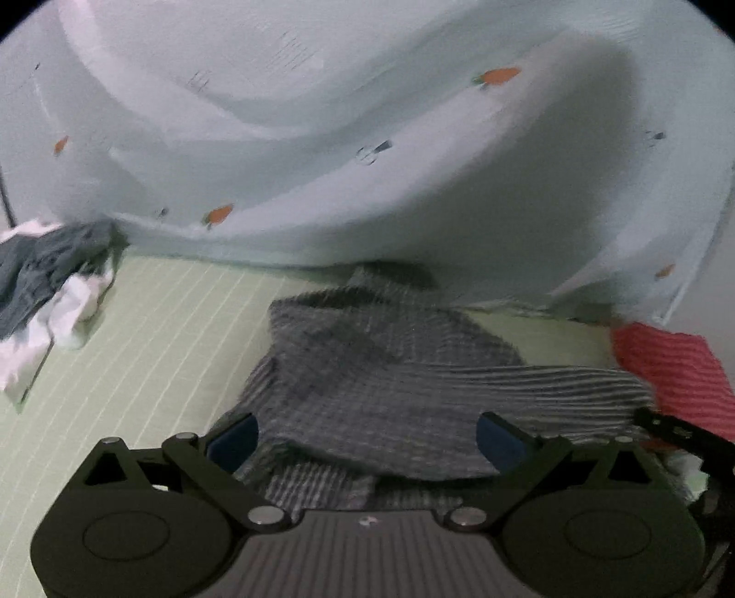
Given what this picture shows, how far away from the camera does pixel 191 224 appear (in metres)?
0.532

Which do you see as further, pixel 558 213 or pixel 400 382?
pixel 558 213

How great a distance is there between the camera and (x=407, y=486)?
28.2 centimetres

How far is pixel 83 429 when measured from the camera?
0.292 metres

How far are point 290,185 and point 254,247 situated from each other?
0.434ft

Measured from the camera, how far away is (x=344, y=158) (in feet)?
1.468

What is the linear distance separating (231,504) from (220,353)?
39.3 cm

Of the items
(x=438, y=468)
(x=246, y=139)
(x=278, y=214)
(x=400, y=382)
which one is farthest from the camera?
(x=278, y=214)

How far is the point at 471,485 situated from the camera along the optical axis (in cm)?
27.9

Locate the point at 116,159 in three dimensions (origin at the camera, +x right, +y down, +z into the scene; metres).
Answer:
(-0.461, -0.319, 0.443)

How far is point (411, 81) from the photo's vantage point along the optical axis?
369 millimetres

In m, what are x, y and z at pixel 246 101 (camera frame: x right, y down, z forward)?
(-0.178, -0.338, 0.393)

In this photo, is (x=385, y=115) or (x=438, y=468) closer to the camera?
(x=438, y=468)

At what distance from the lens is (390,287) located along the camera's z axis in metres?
0.517

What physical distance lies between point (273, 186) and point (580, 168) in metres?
0.473

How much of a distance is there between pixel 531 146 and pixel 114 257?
2.592 ft

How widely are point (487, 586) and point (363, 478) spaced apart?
0.266 m

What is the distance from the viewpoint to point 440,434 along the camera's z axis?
313 mm

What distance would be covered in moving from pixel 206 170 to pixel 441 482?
1.767 feet

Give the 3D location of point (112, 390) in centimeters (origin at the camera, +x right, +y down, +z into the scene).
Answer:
(-32.5, 7.1, 34.4)

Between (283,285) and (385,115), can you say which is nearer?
(385,115)

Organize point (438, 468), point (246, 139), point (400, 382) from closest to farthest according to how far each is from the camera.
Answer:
point (438, 468), point (400, 382), point (246, 139)

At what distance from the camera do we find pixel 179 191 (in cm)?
48.7
